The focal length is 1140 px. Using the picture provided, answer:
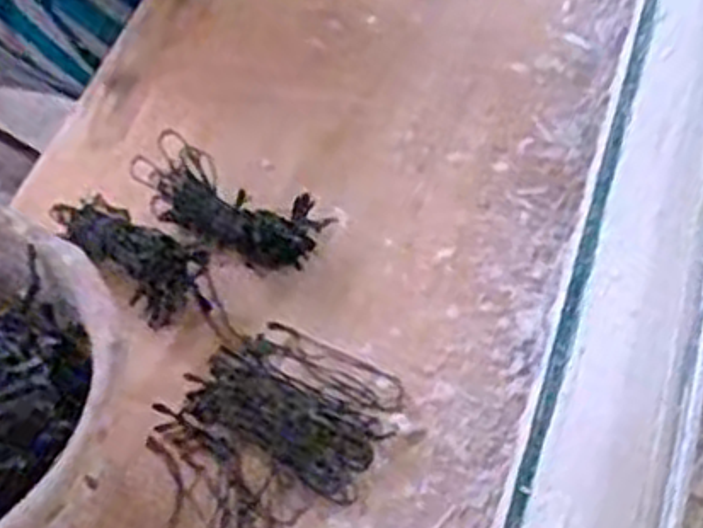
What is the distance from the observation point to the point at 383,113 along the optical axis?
1.016m

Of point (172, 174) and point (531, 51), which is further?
point (531, 51)

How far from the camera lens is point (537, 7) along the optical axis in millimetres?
1083

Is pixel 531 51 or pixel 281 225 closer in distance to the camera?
pixel 281 225

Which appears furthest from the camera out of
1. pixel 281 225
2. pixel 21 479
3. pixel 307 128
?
pixel 307 128

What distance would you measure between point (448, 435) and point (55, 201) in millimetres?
376

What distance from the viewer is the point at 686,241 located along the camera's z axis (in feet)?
2.676

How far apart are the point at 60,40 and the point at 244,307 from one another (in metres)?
0.647

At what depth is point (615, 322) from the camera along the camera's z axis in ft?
2.542

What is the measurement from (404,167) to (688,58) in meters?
0.255

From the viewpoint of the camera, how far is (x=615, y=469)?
0.708 metres

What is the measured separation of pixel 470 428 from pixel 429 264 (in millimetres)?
152

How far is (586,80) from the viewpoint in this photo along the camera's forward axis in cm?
102.0

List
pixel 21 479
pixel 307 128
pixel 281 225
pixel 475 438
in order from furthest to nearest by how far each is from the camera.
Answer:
pixel 307 128
pixel 281 225
pixel 475 438
pixel 21 479

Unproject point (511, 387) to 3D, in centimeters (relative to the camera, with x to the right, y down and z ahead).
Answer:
(11.6, 8.9, 81.6)

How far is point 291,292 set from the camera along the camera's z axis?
88.4cm

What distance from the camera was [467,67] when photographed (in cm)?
102.7

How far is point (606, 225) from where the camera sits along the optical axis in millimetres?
820

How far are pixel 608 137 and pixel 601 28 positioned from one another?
22.2 centimetres

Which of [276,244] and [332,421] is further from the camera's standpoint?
[276,244]

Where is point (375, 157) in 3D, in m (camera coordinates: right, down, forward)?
(0.021, -0.090, 0.981)

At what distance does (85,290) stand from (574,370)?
1.049 ft

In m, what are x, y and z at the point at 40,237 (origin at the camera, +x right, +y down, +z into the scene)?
(-0.180, -0.015, 0.688)
